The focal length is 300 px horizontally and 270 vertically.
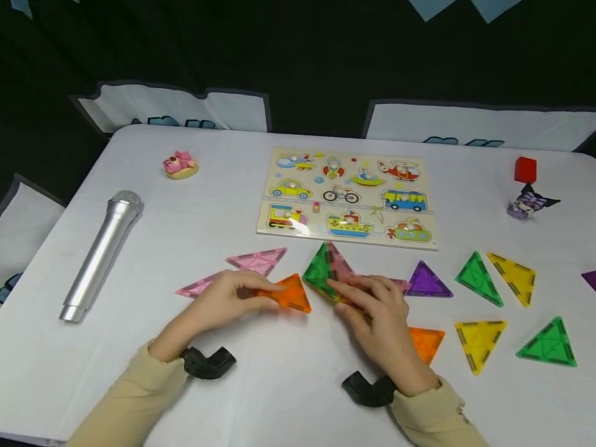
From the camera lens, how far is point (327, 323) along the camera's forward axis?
0.422m

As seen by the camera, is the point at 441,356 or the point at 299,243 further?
the point at 299,243

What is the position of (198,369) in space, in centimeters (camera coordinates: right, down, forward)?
(-11.2, 18.3, 33.3)

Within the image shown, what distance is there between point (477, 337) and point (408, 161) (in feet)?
1.175

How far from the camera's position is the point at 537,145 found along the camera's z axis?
2.068 ft

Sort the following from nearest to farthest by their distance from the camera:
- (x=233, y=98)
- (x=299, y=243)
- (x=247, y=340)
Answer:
(x=247, y=340) < (x=299, y=243) < (x=233, y=98)

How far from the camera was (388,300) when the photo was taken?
0.374m

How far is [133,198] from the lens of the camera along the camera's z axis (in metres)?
0.485

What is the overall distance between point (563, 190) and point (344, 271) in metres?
0.452

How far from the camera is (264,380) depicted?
0.371 metres

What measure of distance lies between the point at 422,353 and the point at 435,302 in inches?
3.25

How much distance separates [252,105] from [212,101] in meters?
0.076

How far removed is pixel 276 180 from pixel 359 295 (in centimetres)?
28.7

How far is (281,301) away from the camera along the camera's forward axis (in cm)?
38.4

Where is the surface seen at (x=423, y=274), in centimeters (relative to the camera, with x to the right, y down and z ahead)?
(19.0, 8.7, 46.9)

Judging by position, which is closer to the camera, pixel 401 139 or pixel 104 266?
pixel 104 266

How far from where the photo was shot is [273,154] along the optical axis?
604 mm

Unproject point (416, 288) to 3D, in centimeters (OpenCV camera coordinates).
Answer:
(17.3, 10.6, 45.4)

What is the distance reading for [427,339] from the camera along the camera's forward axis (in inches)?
16.22

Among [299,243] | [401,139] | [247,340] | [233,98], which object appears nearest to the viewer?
[247,340]

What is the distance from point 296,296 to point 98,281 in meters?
0.289

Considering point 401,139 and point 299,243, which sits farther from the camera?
point 401,139

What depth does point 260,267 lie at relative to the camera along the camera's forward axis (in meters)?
0.459
